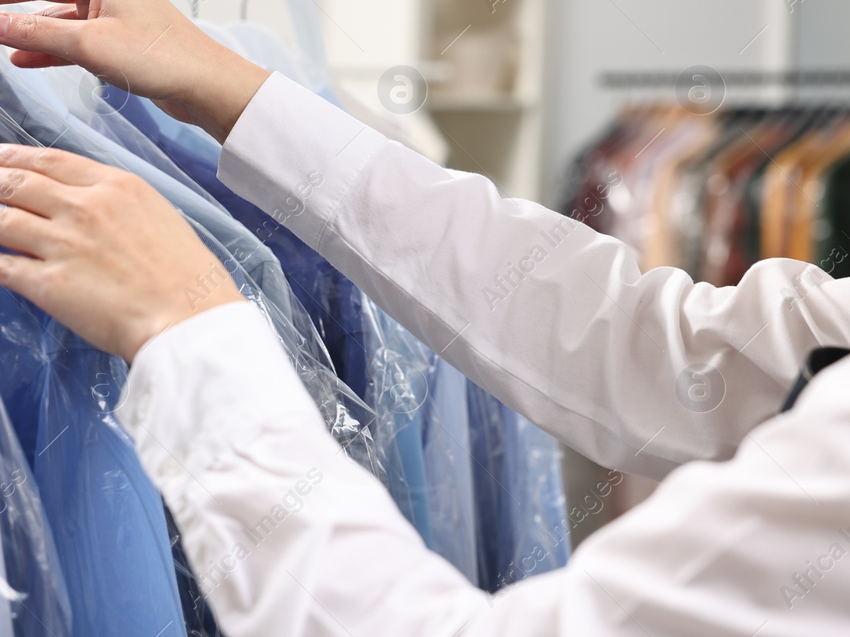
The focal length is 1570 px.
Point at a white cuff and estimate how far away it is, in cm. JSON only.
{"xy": [209, 394], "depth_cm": 94.3}
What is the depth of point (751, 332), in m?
1.22
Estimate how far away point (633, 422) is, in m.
1.23
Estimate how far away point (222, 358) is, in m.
0.95
